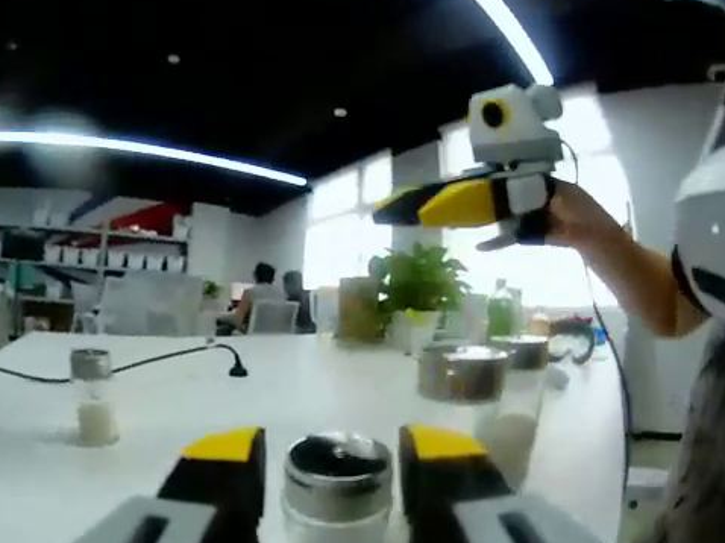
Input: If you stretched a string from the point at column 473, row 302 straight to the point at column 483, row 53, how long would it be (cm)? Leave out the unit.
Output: 225.9
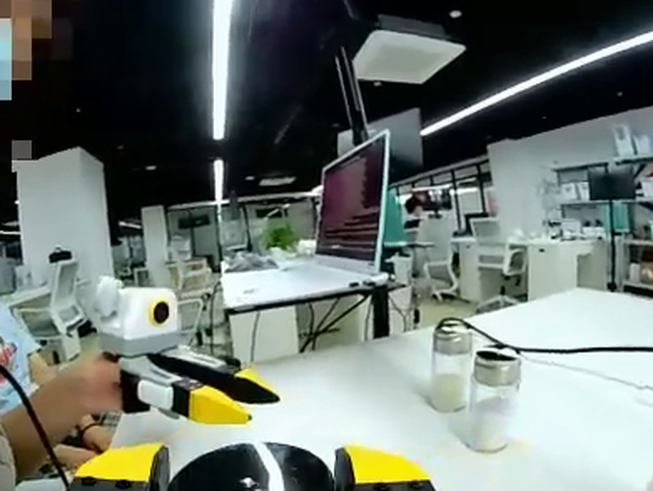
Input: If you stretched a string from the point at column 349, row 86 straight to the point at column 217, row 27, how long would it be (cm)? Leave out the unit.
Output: 202.0
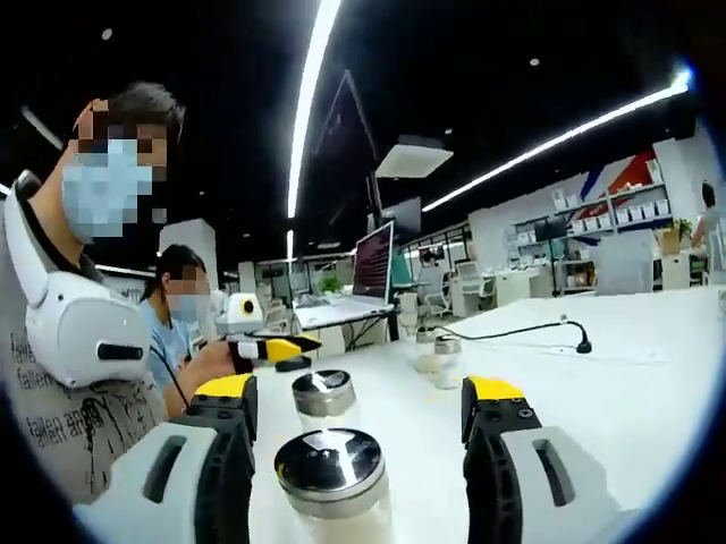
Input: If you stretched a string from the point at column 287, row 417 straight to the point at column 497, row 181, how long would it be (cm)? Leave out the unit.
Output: 536.6
